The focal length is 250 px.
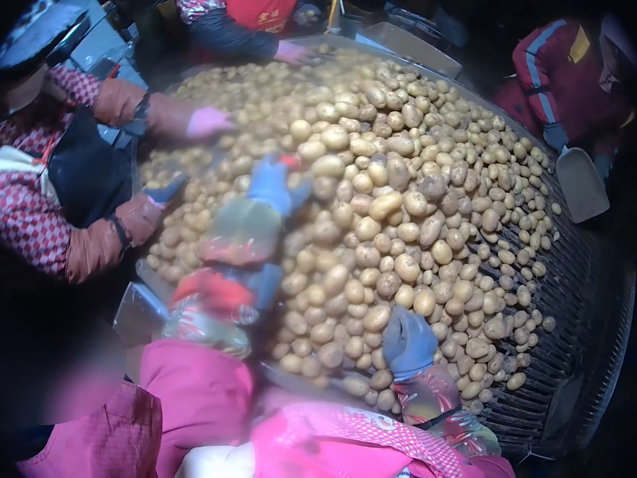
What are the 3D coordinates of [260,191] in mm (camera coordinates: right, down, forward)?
(-92, -76, 376)

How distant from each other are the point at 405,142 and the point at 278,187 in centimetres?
31.7

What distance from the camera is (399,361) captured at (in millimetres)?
362

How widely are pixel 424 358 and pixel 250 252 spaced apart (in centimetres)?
34.2

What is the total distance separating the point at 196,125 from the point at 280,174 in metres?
0.39

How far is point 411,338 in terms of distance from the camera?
1.172 ft

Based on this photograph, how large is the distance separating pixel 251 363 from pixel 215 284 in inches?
10.06

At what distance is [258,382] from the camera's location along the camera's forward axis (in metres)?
0.44

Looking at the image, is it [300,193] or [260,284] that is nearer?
[260,284]

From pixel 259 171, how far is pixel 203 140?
32.4 centimetres

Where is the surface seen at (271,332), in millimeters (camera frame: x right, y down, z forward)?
(-94, 186, 458)

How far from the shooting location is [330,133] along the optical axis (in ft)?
1.44

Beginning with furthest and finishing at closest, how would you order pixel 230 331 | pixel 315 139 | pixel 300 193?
pixel 315 139, pixel 300 193, pixel 230 331

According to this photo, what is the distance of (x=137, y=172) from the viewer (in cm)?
57.6

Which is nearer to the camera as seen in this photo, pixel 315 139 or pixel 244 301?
pixel 244 301

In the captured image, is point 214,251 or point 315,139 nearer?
point 214,251

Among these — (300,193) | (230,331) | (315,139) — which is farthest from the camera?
(315,139)

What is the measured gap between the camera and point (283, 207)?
37.6cm

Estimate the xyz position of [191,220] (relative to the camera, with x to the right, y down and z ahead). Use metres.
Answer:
(-0.297, -0.045, 0.515)

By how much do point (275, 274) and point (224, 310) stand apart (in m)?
0.10

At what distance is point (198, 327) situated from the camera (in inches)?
9.58

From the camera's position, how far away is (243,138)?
1.783 ft

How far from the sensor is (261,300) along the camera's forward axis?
0.34 meters
